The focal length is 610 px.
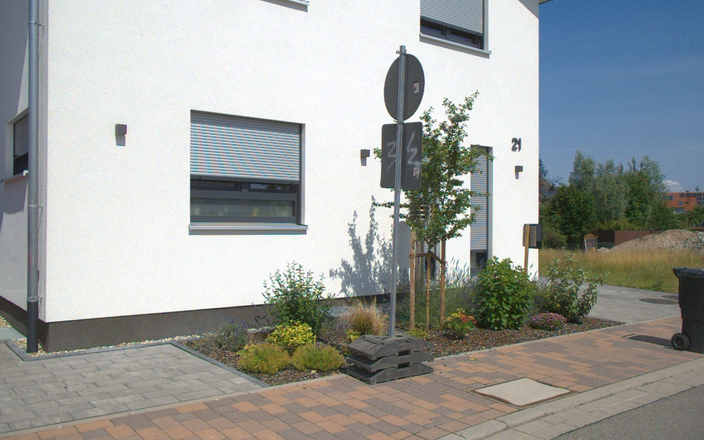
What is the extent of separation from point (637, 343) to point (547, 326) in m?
1.18

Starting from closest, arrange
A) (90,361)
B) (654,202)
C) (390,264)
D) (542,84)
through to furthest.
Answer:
(90,361), (390,264), (542,84), (654,202)

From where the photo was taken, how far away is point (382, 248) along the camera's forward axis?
31.0 ft

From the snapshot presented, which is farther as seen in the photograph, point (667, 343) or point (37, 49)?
point (667, 343)

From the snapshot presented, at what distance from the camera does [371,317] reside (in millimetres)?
7553

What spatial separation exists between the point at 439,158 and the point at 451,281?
7.42 feet

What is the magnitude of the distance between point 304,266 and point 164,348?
2.32m

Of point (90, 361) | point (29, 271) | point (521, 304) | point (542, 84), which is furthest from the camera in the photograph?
point (542, 84)

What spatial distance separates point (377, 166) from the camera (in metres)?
9.34

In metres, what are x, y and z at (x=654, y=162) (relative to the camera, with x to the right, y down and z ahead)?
(36.49, -6.58, 73.43)

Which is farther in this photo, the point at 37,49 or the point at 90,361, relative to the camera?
the point at 37,49

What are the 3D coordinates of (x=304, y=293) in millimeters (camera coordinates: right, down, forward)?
(-554, 817, 7113)

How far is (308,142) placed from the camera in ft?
28.3

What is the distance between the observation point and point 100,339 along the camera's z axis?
6.85 metres

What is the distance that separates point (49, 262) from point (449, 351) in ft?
14.6

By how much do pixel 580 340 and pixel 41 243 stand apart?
21.2 ft

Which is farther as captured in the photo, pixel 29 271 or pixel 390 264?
pixel 390 264

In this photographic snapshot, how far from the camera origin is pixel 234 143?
26.3ft

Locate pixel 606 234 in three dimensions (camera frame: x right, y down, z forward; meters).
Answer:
(25.97, 1.37, 62.31)

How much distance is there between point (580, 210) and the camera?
56.6 m

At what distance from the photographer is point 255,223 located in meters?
8.21

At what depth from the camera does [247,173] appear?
811cm

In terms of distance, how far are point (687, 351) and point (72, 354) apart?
22.8 feet
